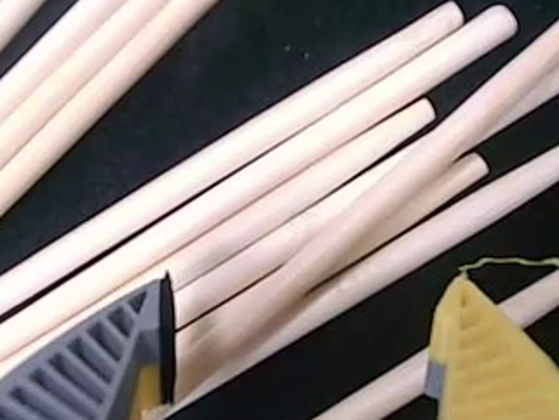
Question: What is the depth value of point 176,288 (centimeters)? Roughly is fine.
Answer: 14cm.

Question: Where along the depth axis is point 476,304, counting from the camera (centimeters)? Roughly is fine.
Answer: Estimated at 12cm.

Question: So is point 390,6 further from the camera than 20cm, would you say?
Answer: no

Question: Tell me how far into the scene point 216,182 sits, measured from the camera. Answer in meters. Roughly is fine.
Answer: The camera is 0.13m from point 216,182.

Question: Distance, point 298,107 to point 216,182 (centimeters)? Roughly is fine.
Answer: Somewhere around 2cm.

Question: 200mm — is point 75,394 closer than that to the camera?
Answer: yes

